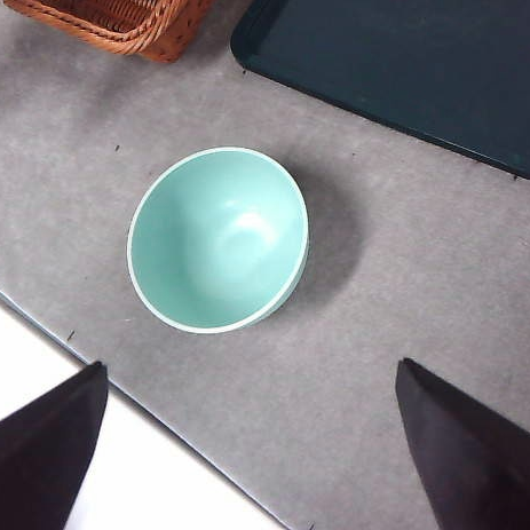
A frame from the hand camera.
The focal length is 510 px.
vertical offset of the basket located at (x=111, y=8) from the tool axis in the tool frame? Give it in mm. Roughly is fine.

Up by 109 millimetres

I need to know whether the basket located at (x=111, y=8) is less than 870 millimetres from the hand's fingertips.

Yes

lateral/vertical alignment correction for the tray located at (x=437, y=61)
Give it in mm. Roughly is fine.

Right by 128 millimetres, then up by 67 millimetres

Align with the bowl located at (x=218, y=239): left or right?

Left

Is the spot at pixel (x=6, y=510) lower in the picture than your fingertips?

Yes

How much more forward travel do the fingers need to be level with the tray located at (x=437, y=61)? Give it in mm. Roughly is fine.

277 millimetres

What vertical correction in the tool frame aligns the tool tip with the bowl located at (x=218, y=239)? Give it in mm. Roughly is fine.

Down by 54 millimetres

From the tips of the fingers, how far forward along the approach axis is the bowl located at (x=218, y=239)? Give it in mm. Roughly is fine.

248 millimetres

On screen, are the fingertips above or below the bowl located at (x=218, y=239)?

Below

